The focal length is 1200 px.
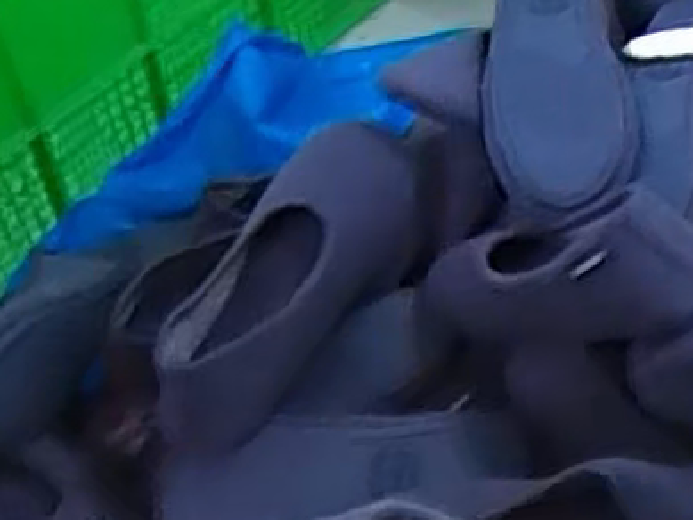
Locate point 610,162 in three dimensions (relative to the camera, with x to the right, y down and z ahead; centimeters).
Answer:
(17.5, -6.4, 78.4)

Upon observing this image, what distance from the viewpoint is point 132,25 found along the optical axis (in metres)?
1.150

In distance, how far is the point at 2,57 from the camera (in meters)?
1.046

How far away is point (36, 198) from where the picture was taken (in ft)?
3.870

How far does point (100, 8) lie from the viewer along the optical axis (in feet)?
3.659

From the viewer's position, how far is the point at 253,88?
1.207 metres

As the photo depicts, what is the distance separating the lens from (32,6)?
3.459 feet

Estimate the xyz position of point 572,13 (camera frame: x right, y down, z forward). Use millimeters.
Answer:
(163, -178, 854)

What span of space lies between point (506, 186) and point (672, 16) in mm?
181

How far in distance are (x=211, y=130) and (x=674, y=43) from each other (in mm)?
487

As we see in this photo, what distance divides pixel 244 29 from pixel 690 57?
52.6cm

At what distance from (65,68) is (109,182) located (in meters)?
0.116

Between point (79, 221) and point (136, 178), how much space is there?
65 millimetres

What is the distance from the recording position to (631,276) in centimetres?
68.3

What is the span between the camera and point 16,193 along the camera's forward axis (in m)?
1.149

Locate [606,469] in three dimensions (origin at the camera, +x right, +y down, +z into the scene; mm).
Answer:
(155, 125, 703)

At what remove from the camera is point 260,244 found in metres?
0.847
